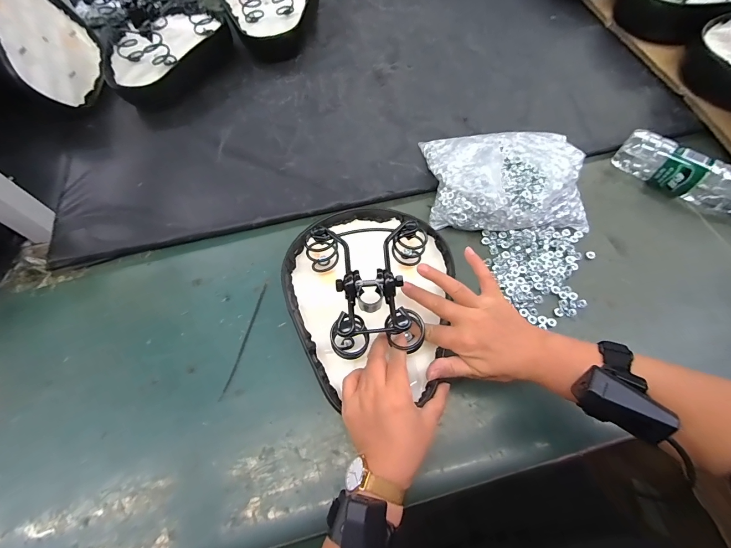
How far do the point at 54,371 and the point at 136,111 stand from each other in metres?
0.499

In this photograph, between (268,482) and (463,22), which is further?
(463,22)

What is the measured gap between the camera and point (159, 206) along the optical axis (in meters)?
0.550

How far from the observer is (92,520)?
382mm

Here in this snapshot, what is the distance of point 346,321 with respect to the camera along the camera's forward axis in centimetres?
35.8

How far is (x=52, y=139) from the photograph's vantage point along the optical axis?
2.085 feet

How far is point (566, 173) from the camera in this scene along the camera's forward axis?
513 mm

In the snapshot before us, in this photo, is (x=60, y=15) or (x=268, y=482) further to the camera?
(x=60, y=15)

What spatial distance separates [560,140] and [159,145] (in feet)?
2.348

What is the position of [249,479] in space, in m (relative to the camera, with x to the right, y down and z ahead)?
(-0.138, 0.244, 0.396)

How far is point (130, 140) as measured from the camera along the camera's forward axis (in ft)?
2.057

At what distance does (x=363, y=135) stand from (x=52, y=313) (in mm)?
579

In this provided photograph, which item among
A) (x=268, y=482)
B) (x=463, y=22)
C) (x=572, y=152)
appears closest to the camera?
(x=268, y=482)

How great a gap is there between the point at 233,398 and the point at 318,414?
0.382 ft

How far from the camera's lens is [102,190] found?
0.568 metres

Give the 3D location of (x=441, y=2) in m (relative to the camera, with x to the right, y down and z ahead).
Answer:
(0.189, -0.675, 0.831)

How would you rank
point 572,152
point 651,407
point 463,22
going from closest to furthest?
point 651,407
point 572,152
point 463,22

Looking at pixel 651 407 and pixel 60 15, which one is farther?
pixel 60 15

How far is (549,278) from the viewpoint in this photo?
492 millimetres

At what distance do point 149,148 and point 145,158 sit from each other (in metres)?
0.027

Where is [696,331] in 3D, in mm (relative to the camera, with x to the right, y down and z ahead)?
(458, 79, 461)

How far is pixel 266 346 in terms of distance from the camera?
1.545 feet

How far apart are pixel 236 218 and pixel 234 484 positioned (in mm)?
376
